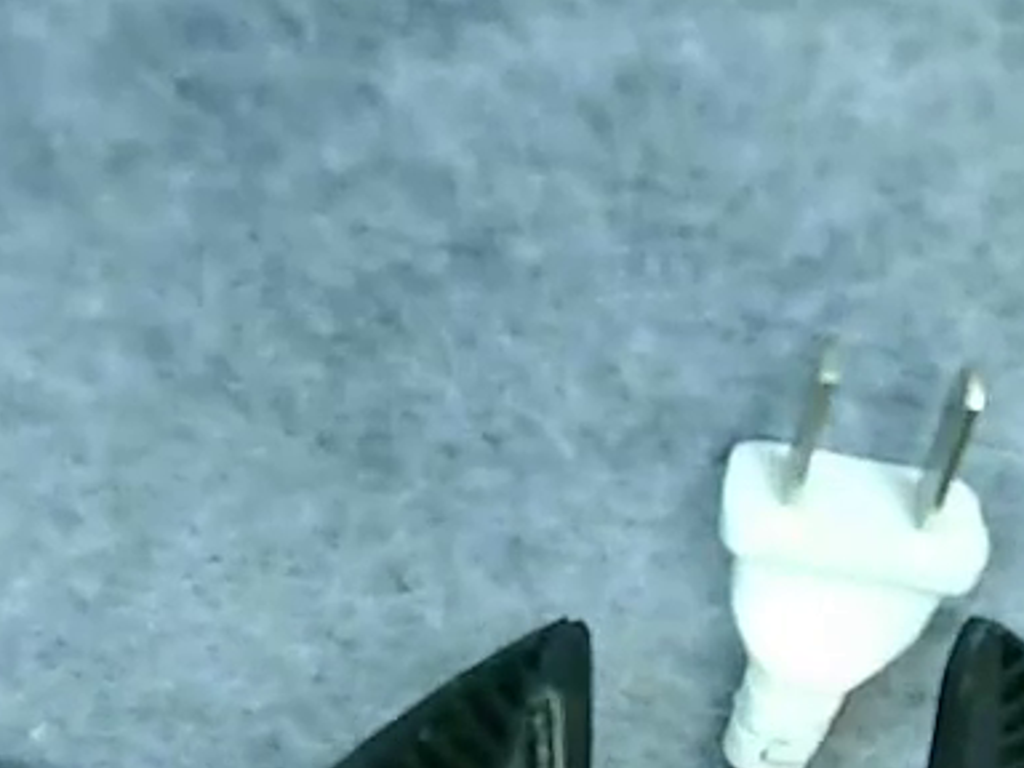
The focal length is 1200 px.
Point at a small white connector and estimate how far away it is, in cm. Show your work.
Position in the image: (852, 548)
Edges: (735, 564), (985, 561)
Apparent size = √((985 − 735)² + (564 − 561)²) = 250 px
True size ≈ 2.4 cm
Distance from the camera = focal length × true size ÷ apparent size = 1200 × 2.4 ÷ 250 = 11.5 cm
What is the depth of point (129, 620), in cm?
13.4
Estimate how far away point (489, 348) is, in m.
0.111
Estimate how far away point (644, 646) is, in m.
0.130
